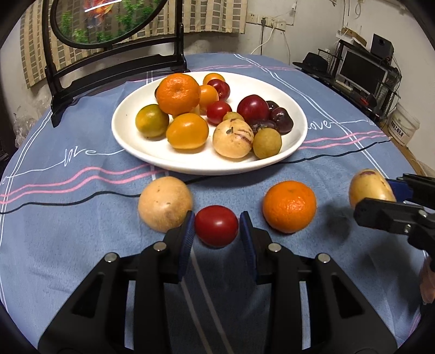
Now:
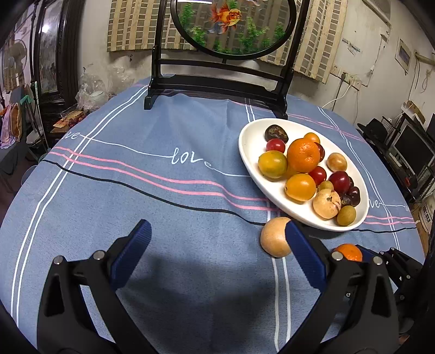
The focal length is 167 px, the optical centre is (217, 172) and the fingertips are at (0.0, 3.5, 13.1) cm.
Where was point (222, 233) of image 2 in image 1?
[100, 219]
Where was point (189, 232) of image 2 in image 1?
[78, 228]
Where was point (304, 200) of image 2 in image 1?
[197, 145]
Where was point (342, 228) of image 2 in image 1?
[265, 161]
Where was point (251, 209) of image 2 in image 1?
[133, 180]
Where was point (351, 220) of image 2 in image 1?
[274, 146]
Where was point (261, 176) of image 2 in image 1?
[144, 140]
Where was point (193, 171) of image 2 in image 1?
[77, 164]
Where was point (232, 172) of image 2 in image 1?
[118, 149]
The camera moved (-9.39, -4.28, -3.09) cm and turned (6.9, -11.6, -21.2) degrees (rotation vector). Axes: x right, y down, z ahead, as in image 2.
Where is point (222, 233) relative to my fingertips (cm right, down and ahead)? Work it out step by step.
Match in image 1: (100, 219)
Lens distortion: too large to triangulate
Depth ~ 16.5 cm
Right of the camera ~ 0.5 cm
Down from the camera ~ 6.3 cm
From the fingertips = (right, down, depth) - fingertips = (0.5, 6.3, 16.5) - (0.0, 3.5, 13.1) = (0.5, 2.8, 3.4) cm
Would closing now pinch that exact spot? no
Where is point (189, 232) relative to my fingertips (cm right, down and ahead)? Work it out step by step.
Match in image 1: (78, 228)
Lens distortion: too large to triangulate
Depth ~ 16.2 cm
Right of the camera ~ -2.9 cm
Down from the camera ~ 6.2 cm
From the fingertips = (right, down, depth) - fingertips = (-2.9, 6.2, 16.2) - (0.0, 3.5, 13.1) = (-2.9, 2.7, 3.1) cm
Would closing now pinch that exact spot? no
